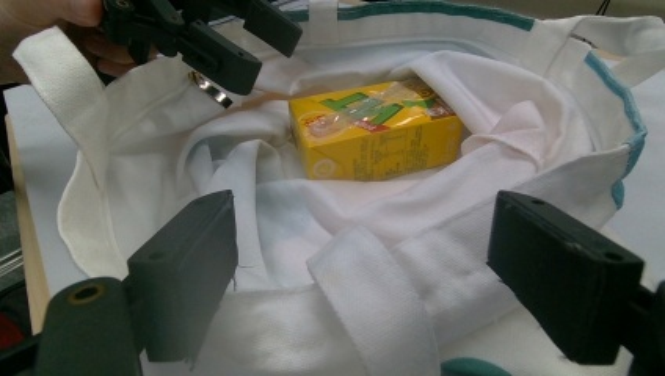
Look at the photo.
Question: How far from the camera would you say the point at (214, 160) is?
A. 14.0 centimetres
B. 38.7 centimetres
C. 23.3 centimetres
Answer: C.

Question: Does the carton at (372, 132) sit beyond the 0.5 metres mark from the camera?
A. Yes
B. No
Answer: B.

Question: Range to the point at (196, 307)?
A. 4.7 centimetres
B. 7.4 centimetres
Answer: B.

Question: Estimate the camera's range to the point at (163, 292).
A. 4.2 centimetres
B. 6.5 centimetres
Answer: B.

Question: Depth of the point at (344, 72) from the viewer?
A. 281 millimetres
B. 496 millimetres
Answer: A.

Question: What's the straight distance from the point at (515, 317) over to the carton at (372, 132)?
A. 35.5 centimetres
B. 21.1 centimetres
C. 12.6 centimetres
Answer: C.

